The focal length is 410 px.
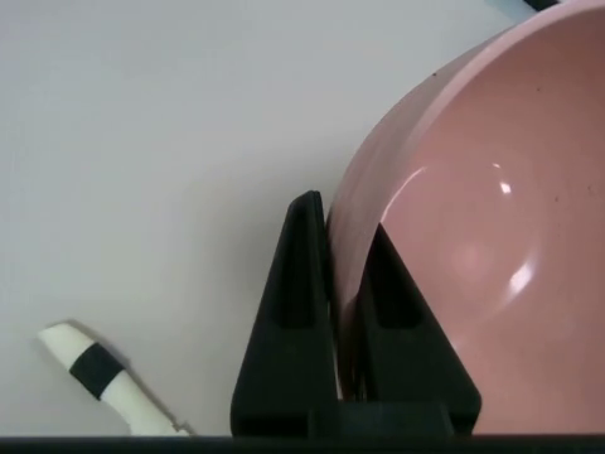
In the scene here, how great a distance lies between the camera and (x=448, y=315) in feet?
0.534

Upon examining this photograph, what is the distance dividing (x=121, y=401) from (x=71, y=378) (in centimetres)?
3.6

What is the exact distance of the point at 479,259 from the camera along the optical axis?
0.164 metres

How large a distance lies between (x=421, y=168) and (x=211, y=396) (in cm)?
19.1

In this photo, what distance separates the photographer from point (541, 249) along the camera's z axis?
0.165 m

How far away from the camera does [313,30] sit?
418mm

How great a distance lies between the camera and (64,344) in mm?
240

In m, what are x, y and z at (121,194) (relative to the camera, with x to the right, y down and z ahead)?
(-0.131, -0.023, 0.297)

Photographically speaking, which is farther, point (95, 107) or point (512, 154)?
point (95, 107)

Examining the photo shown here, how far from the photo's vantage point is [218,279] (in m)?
0.286

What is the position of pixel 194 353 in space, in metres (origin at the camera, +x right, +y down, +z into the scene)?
(-0.069, 0.081, 0.261)

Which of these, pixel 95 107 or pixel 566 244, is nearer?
pixel 566 244

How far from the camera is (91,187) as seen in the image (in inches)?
11.57

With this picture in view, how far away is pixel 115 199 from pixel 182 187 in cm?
4.7

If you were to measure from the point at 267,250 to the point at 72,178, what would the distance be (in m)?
0.149

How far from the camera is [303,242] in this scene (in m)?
0.099

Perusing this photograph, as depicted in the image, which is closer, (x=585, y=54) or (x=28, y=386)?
(x=585, y=54)

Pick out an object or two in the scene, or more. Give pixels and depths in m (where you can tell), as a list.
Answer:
- black band (100, 377)
- bowl (542, 240): 0.164 m
